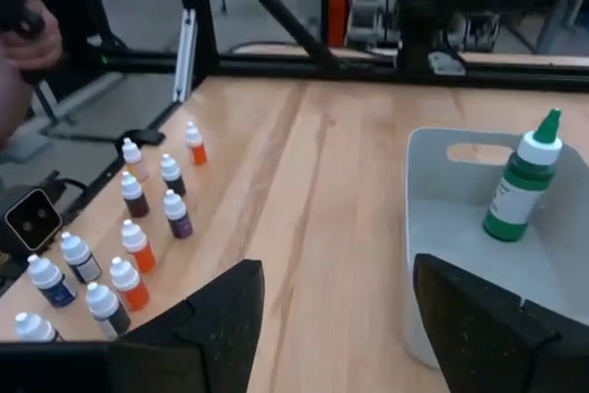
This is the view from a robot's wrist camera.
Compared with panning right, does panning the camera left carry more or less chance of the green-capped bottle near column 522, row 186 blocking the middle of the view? Less
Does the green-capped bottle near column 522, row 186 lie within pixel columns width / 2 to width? Yes
